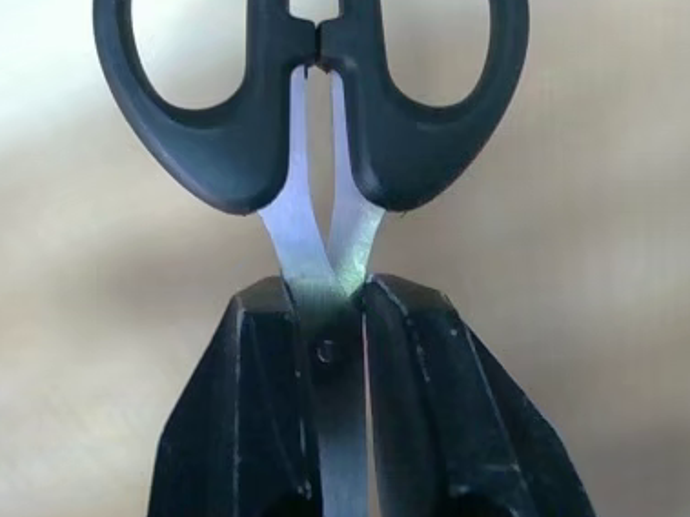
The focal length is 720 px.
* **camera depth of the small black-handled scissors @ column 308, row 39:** 9.2 centimeters
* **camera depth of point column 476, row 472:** 6.8 centimeters
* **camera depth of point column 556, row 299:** 14.6 centimeters
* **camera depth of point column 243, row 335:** 8.0 centimeters
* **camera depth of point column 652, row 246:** 15.1 centimeters
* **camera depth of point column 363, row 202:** 9.5 centimeters
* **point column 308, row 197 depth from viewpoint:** 9.5 centimeters
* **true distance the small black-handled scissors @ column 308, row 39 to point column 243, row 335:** 4.0 centimeters
